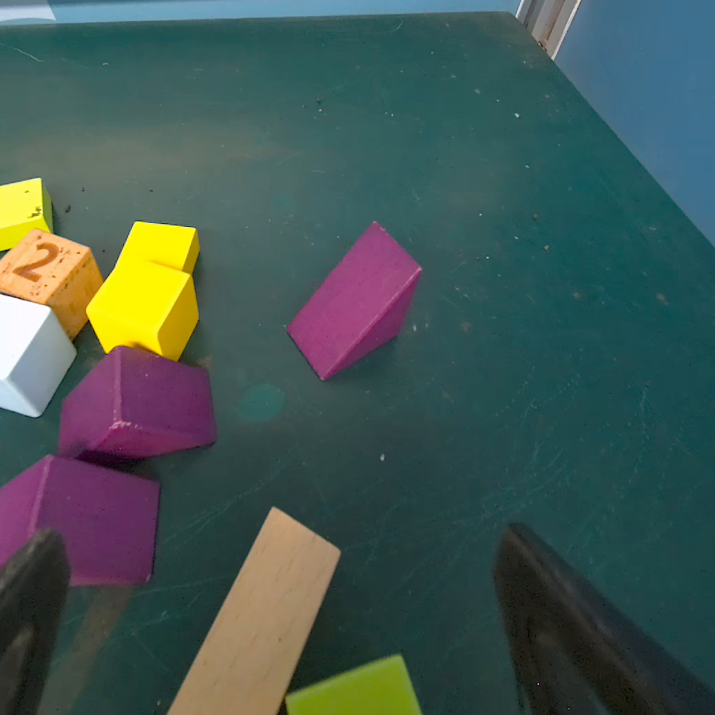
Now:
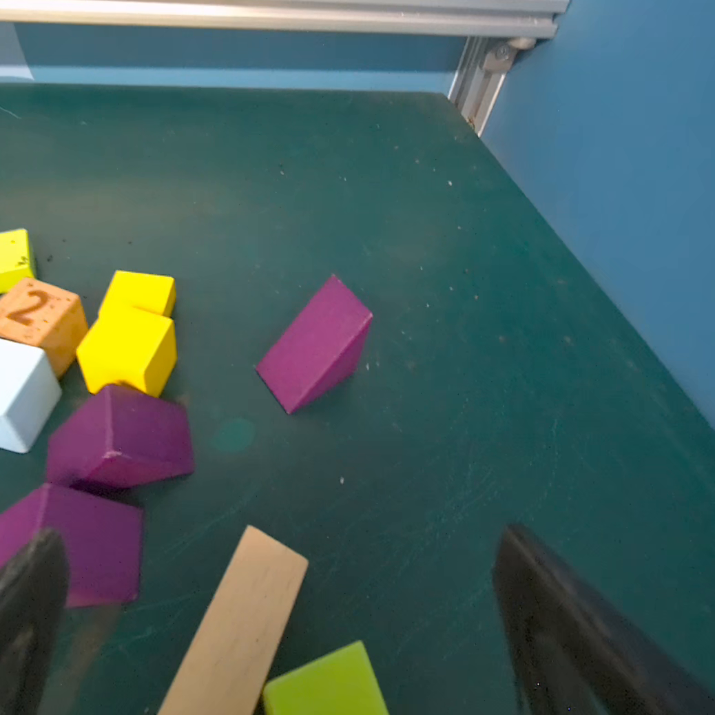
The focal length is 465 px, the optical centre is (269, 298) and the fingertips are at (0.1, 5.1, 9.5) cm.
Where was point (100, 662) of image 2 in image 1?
[110, 646]
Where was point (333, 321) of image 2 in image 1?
[374, 276]
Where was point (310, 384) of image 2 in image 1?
[347, 347]
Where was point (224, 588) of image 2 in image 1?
[244, 577]
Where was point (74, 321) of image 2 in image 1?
[86, 276]
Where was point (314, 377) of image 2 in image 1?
[352, 339]
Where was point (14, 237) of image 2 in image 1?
[28, 187]
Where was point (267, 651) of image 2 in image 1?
[291, 651]
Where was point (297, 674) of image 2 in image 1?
[323, 687]
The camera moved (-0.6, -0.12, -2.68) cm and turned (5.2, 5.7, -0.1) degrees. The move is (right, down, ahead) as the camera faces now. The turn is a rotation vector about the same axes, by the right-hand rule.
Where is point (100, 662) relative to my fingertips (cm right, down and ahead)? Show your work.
Match in image 1: (110, 646)
Lens distortion: small
With the camera's turn undone = (110, 646) rotated by (-5.2, -5.7, 0.1) degrees = (40, 734)
Parallax in y = 734 - 662 = 72 px
Pixels from centre = 734 - 298 = 436 px
Depth = (focal length * move down - pixels from centre * move ahead) / parallax = (465 * (-0.12) - 436 * (-2.68)) / 72 = (-55.8 - (-1168.48)) / 72 = 1112.68 / 72 = 15.5 cm
Right of the camera ~ -5.6 cm
Down from the camera ~ 11.4 cm
From the fingertips = (right, down, depth) - fingertips = (-5.6, 11.4, 15.5) - (0.1, 5.1, 9.5) = (-5.7, 6.3, 6.0) cm
Would closing now pinch that exact spot? no
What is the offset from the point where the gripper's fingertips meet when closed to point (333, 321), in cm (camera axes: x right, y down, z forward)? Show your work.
Match in image 1: (374, 276)
Lens distortion: small
With the camera's turn undone = (374, 276) rotated by (-5.2, -5.7, 0.1) degrees = (326, 318)
Parallax in x = 326 - 333 = -7 px, too small to triangulate
Depth by eye ~ 21.7 cm
Right of the camera = (x - centre x) * depth / focal length = (333 - 269) * 21.7 / 465 = 3.0 cm
Down from the camera = (y - centre y) * depth / focal length = (321 - 298) * 21.7 / 465 = 1.1 cm
From the fingertips = (right, down, depth) - fingertips = (3.0, 1.1, 21.7) - (0.1, 5.1, 9.5) = (2.9, -4.0, 12.2) cm
Would closing now pinch that exact spot? no
